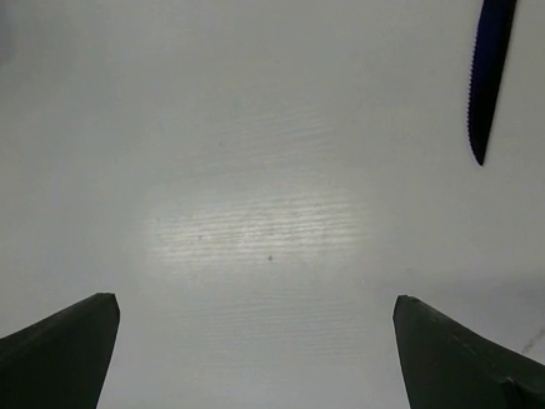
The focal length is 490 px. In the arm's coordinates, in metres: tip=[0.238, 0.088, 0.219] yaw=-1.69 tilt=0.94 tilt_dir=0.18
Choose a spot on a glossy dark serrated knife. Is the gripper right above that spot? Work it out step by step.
Glossy dark serrated knife: pixel (493, 59)
Where the gripper would land: (375, 275)
Gap right in the picture ~ 0.075 m
Gap up in the picture ~ 0.139 m
Picture right, in the arm's axes = (cos(yaw), sin(yaw)) = (cos(-1.69), sin(-1.69)) = (-0.119, -0.993)
Picture up, in the arm's axes = (-sin(yaw), cos(yaw)) = (0.993, -0.119)
Move = gap right * picture right + gap up * picture up = 0.075 * (-0.119, -0.993) + 0.139 * (0.993, -0.119) = (0.129, -0.091) m
Goal = tip + move = (0.238, 0.088) + (0.129, -0.091) = (0.367, -0.003) m
Length of the move = sqrt(0.129**2 + (-0.091)**2) = 0.158 m
Lined up (within 0.02 m)? 0.158 >= 0.02, so no
